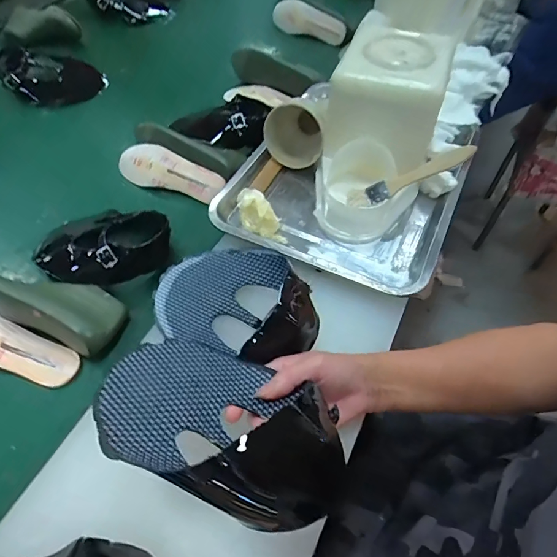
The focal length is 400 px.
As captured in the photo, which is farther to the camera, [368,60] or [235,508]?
[368,60]

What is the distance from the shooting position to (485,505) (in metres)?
0.37

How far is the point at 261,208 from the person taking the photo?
51.1 centimetres

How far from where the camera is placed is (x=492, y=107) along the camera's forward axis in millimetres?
699

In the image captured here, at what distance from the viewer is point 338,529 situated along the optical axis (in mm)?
471

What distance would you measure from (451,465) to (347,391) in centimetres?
18.3

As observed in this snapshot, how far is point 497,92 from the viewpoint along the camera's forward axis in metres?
0.67

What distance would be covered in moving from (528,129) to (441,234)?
848 mm

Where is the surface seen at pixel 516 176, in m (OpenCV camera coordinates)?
(0.681, -0.292, 1.151)

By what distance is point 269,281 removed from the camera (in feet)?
1.53

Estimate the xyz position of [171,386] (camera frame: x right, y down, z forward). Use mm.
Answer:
(-86, 86, 323)

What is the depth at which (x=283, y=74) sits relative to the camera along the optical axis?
2.635ft

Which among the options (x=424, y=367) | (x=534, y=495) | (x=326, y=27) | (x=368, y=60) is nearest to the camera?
(x=534, y=495)

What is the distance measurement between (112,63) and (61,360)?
0.74m

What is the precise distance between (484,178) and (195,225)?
131.8cm

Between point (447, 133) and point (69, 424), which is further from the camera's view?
point (447, 133)

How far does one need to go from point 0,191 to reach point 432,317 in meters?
1.18

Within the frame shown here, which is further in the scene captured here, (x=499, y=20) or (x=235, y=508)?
(x=499, y=20)

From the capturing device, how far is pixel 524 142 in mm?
1157

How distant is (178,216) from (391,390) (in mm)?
395

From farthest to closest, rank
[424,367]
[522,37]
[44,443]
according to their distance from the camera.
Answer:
[522,37], [44,443], [424,367]

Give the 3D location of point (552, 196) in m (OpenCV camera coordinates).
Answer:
(0.784, -0.234, 1.150)

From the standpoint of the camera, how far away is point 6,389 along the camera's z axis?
452mm
